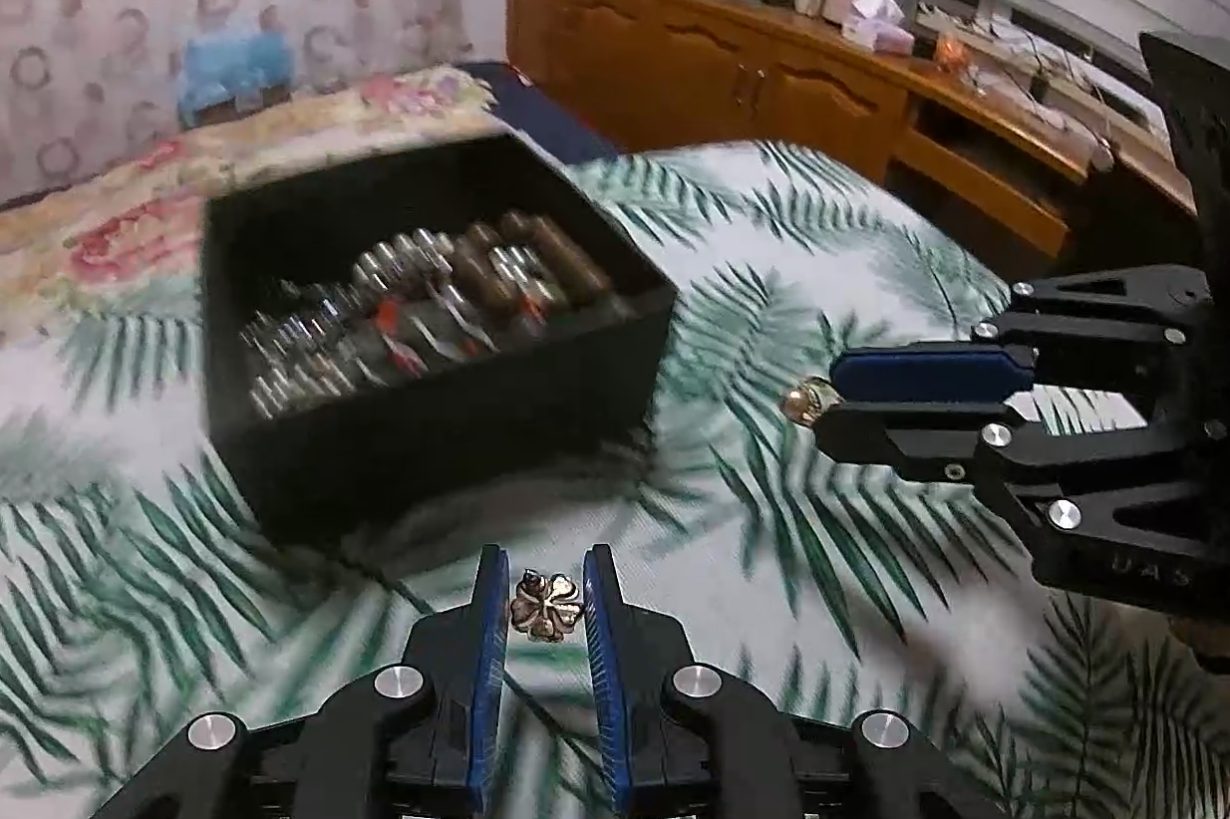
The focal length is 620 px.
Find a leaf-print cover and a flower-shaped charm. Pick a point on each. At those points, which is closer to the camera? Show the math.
Leaf-print cover: pixel (797, 632), depth ≈ 15.8 cm
Flower-shaped charm: pixel (542, 608), depth ≈ 12.5 cm
Depths: 12.5 < 15.8
Closer to the camera: flower-shaped charm
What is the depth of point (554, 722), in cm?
14.0
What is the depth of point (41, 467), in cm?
17.6
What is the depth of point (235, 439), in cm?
12.8
